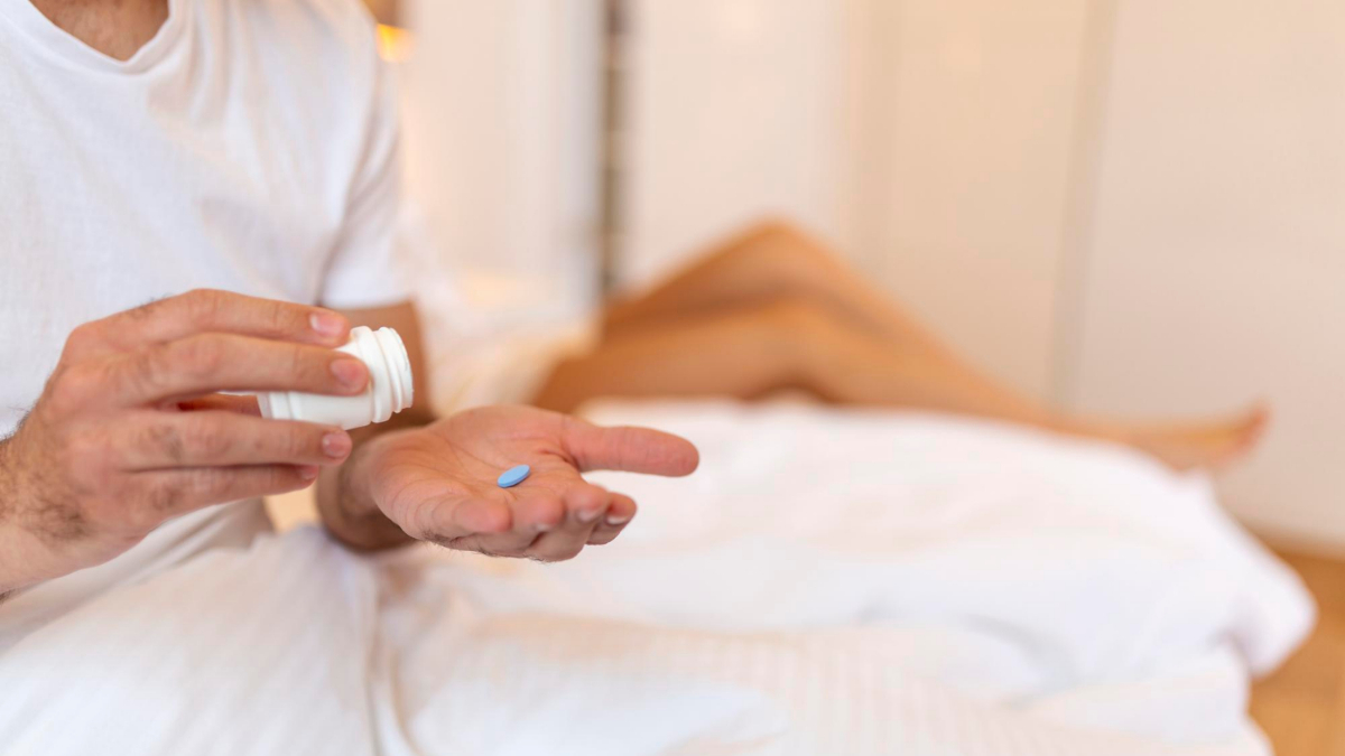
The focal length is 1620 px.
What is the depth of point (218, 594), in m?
0.895
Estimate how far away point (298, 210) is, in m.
0.965
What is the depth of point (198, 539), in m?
0.942
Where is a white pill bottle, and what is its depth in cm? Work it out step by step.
Position in the image: (359, 406)
Edge pixels: (262, 416), (410, 361)
Span in pixels = √((410 - 262)² + (416 - 361)²) = 158 px
Real span ≈ 7.0 cm
Depth = focal length · real span / span in pixels = 1620 · 7.0 / 158 = 71.8 cm
